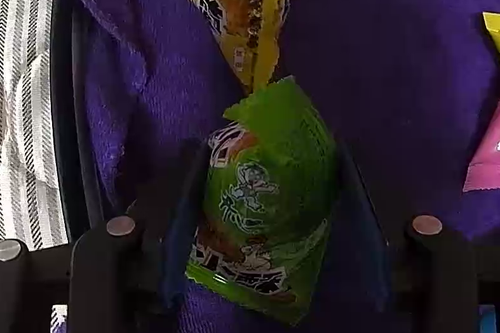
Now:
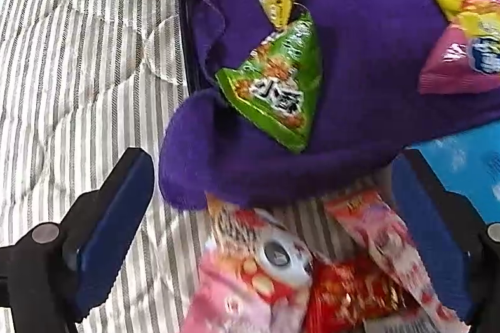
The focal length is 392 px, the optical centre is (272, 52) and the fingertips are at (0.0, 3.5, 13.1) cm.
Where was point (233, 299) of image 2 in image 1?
out of view
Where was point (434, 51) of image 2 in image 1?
[493, 129]
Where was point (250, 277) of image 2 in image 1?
out of view
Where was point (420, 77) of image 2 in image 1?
[469, 170]
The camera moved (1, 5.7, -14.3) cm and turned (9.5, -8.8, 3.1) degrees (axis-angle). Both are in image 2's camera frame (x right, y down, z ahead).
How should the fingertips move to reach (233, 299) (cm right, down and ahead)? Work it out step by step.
In image 1: out of view, so can't triangulate
Estimated depth ~ 15.7 cm
Right of the camera ~ -1.9 cm
Down from the camera ~ 11.6 cm
From the fingertips = (right, down, depth) - fingertips = (-1.9, 11.6, 15.7) - (0.0, 3.5, 13.1) = (-1.9, 8.1, 2.6) cm
Between the fingers? no
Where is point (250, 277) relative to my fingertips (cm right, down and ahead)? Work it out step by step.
In image 1: out of view, so can't triangulate
Estimated depth ~ 16.4 cm
Right of the camera ~ -1.0 cm
Down from the camera ~ 10.7 cm
From the fingertips = (right, down, depth) - fingertips = (-1.0, 10.7, 16.4) - (0.0, 3.5, 13.1) = (-1.0, 7.2, 3.3) cm
Between the fingers? no
